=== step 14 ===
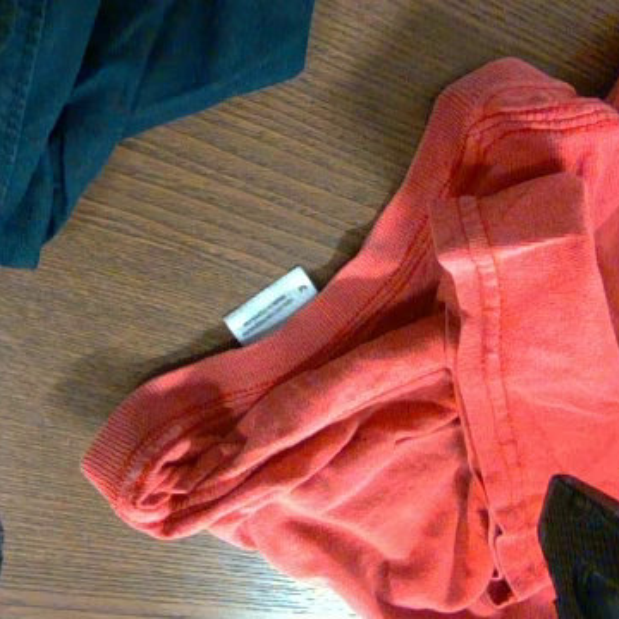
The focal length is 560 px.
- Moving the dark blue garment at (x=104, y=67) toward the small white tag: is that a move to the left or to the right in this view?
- Right.
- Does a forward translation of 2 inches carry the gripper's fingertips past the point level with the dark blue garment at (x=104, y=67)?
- No.
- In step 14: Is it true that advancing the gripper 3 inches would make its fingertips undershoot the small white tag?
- Yes.
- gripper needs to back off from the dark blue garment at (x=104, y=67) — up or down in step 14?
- Down.
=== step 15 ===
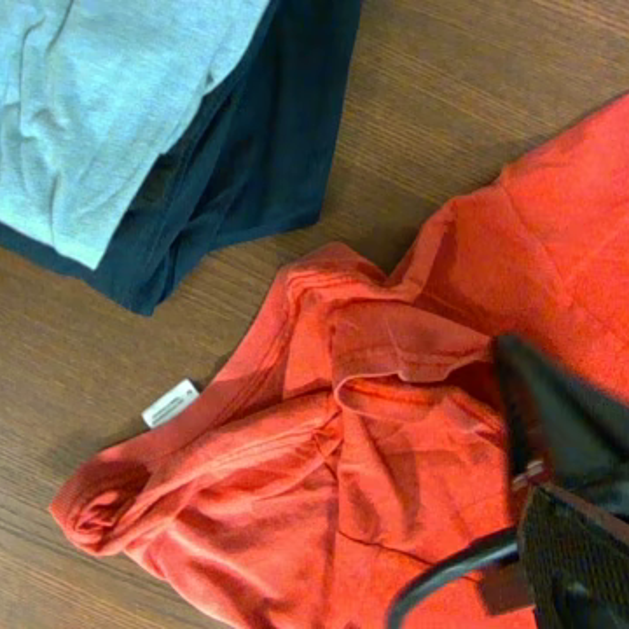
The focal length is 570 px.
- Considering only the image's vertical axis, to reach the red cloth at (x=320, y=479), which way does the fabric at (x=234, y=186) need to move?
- Down.
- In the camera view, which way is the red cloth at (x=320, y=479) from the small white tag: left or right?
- Right.
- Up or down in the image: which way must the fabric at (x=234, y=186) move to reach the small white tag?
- Down.
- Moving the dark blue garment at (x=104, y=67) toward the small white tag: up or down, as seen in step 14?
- Down.
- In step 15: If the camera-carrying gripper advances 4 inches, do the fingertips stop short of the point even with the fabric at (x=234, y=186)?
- Yes.
